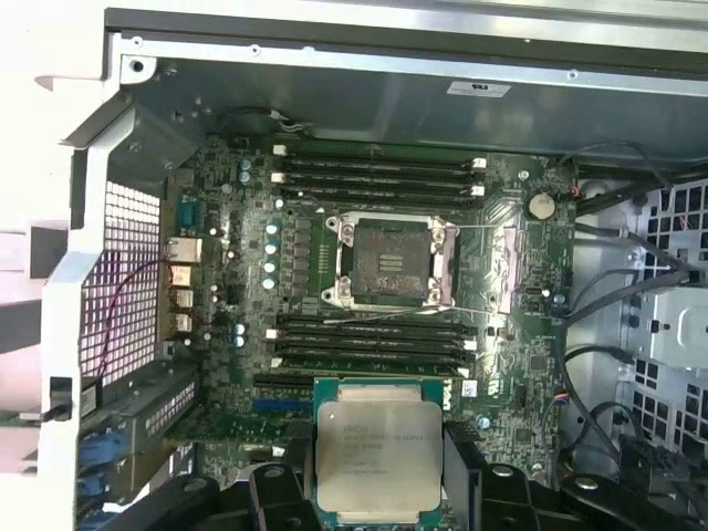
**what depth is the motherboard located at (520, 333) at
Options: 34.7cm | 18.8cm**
34.7cm

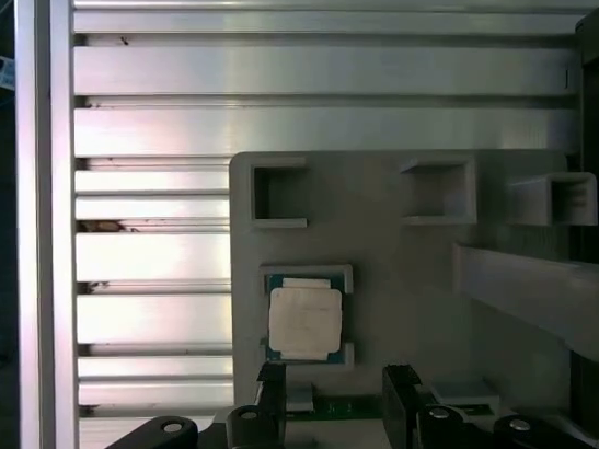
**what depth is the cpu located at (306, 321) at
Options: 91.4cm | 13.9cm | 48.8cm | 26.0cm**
26.0cm

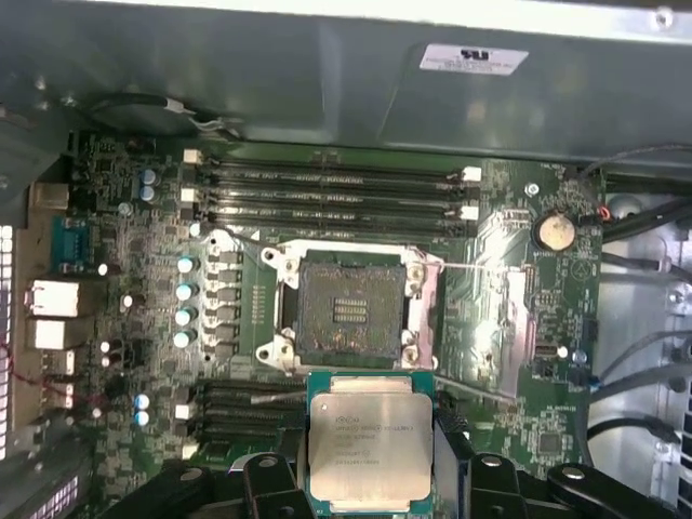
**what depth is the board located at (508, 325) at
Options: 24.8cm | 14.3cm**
24.8cm

